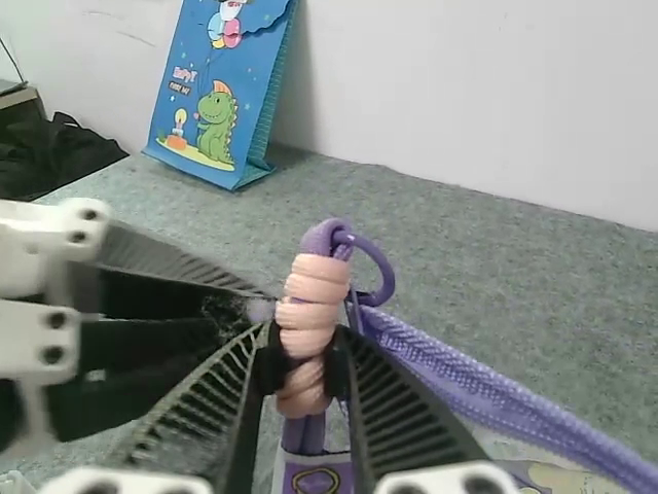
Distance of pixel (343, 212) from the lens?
Depth: 53.8 centimeters.
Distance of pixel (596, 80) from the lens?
Depth: 43.1 centimeters.
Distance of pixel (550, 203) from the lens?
Depth: 51.7 centimeters.
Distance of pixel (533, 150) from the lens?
Depth: 49.8 centimeters.
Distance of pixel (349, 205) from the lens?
Depth: 55.0 centimeters.
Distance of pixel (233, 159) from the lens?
Depth: 59.3 centimeters.
